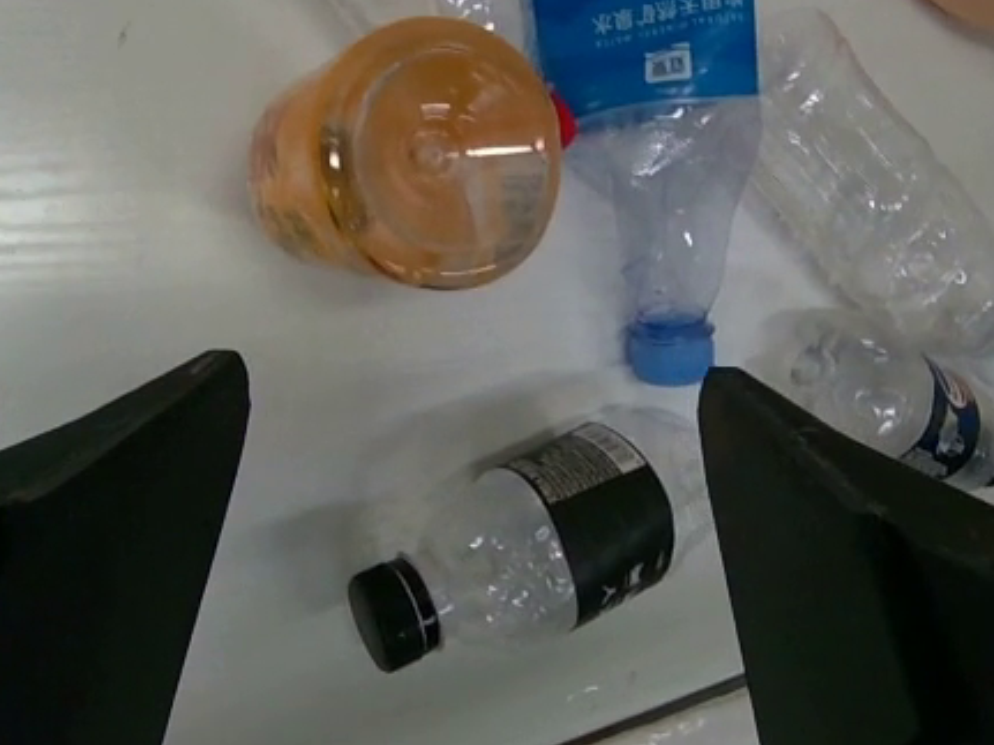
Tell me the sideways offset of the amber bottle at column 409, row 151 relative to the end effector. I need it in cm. The lateral move that lines the hand up with the amber bottle at column 409, row 151 is 1.6 cm to the left.
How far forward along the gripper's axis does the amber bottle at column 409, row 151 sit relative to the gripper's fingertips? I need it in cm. Measured along the approach axis, the fingertips are short of the amber bottle at column 409, row 151 by 6.7 cm.
